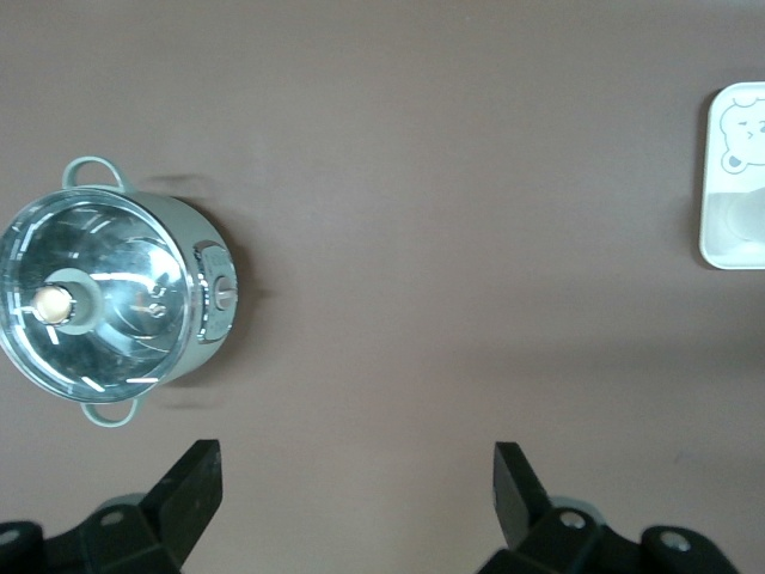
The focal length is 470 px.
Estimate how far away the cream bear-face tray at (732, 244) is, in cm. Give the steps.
Actual size ≈ 21.8 cm
Edge pixels: (732, 85), (732, 268)
Size in pixels = 268 − 85 = 183 px
Distance = focal length × actual size ÷ size in pixels = 470 × 21.8 ÷ 183 = 56.0 cm
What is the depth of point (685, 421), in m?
0.603
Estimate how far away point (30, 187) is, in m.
0.642
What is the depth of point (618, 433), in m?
0.612
